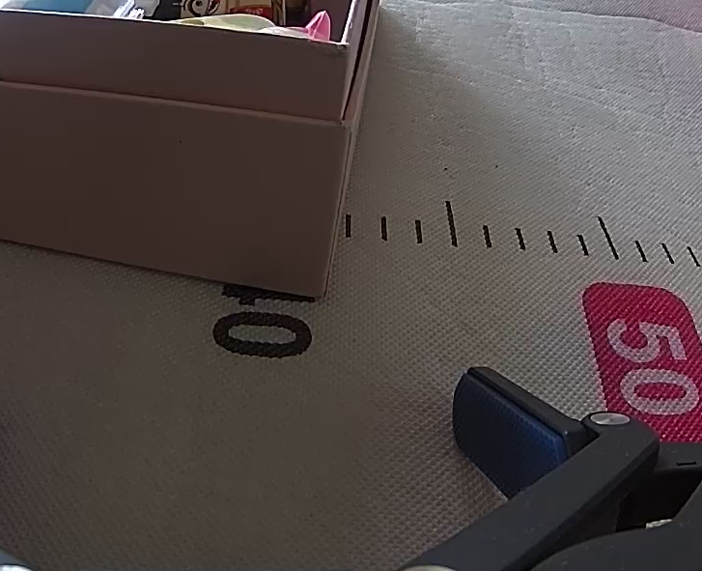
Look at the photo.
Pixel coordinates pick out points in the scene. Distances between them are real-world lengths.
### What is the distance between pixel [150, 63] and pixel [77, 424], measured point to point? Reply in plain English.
I'd say 7.9 cm.

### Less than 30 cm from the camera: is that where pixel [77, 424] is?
Yes.

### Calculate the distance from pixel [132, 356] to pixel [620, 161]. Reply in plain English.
Estimated: 18.0 cm.

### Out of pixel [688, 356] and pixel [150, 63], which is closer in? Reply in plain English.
Looks like pixel [150, 63].

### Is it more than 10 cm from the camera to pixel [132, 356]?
Yes.

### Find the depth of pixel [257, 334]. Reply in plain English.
17.2 cm.

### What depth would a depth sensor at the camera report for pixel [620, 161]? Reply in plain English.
Roughly 24.5 cm.

